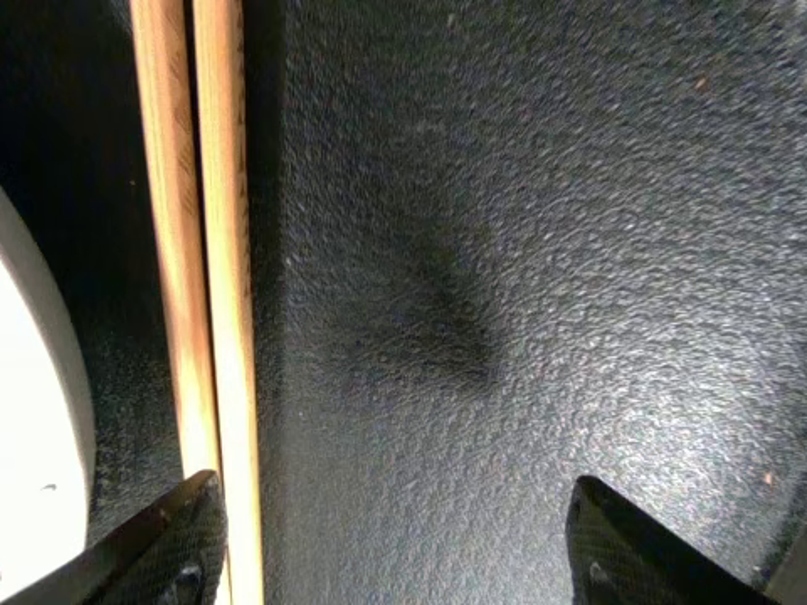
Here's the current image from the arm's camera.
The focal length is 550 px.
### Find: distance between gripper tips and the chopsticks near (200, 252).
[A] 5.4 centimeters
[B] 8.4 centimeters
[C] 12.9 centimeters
A

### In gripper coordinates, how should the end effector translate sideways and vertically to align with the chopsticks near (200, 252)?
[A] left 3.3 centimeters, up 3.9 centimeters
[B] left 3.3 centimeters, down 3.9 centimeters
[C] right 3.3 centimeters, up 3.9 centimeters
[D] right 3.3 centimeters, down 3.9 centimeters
A

